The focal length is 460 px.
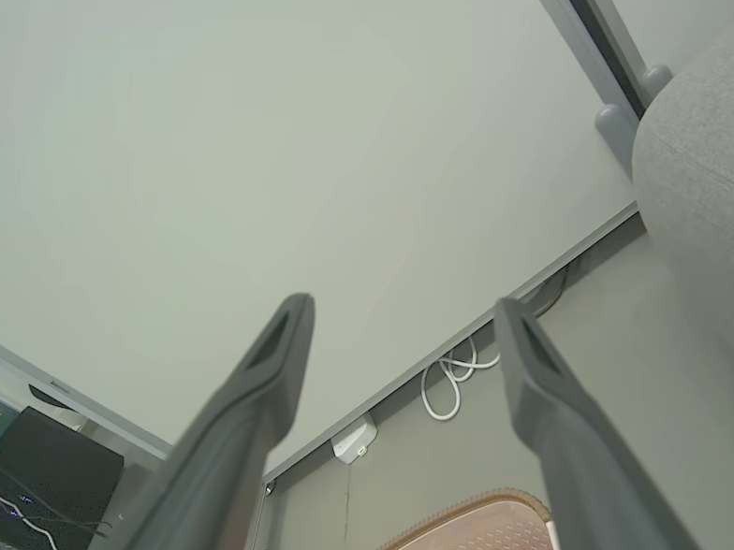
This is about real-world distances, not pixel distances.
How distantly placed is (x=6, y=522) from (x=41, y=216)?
4.375ft

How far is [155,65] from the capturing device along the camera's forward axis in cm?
59.0

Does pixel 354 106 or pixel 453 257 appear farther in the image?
pixel 453 257

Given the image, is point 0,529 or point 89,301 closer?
point 89,301

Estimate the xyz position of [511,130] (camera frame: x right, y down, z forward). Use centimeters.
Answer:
(20.3, -20.4, 63.5)

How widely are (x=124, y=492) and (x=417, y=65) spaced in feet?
6.066

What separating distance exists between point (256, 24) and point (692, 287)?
55.7 cm

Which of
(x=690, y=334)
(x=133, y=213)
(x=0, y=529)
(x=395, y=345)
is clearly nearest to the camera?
(x=690, y=334)

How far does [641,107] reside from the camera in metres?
0.624

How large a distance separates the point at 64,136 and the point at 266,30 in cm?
30.2

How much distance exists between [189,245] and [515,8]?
0.555 m

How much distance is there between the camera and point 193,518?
0.200ft

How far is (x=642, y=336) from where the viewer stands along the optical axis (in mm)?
620

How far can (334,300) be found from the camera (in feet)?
2.502

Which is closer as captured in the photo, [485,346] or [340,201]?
[340,201]

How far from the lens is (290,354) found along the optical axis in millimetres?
89

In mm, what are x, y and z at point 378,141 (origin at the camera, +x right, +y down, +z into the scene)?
(16, -184, 639)

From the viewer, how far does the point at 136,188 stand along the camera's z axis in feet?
2.186

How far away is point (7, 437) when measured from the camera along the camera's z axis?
1623 mm

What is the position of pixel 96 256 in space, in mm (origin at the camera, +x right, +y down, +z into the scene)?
(-402, -27, 715)

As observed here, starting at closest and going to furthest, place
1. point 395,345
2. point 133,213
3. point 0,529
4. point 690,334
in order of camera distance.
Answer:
point 690,334 → point 133,213 → point 395,345 → point 0,529

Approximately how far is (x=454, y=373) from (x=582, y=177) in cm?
42.1

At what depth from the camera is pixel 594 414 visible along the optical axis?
7.2 cm
